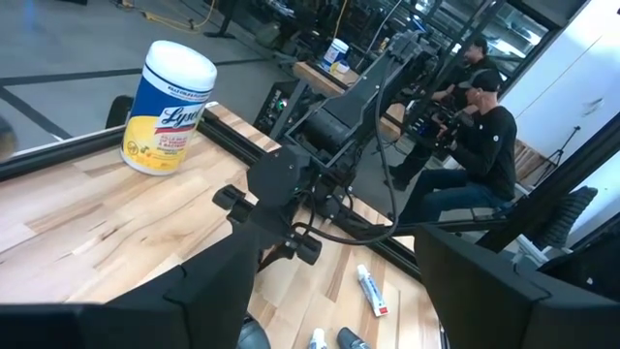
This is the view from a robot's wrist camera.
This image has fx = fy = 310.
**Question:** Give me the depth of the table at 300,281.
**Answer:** 21.6 inches.

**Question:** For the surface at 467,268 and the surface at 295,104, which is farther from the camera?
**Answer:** The surface at 295,104.

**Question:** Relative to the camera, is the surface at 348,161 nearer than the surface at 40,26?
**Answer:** Yes.

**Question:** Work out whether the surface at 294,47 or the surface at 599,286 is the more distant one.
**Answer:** The surface at 294,47.

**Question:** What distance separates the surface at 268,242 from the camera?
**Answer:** 16.3 inches.

